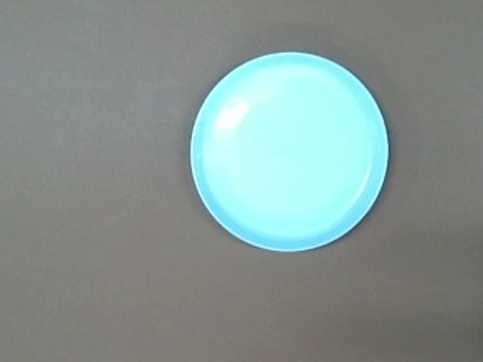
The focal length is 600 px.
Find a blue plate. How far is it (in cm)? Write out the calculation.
Location: (290, 141)
Opposite edges: (289, 53), (289, 251)
Apparent size = 251 - 53 = 198 px
True size: about 18.6 cm
Distance = focal length * true size / apparent size = 600 * 18.6 / 198 = 56.4 cm
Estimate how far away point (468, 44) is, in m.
0.554
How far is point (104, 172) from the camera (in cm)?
59.7
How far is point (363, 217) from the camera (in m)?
0.585
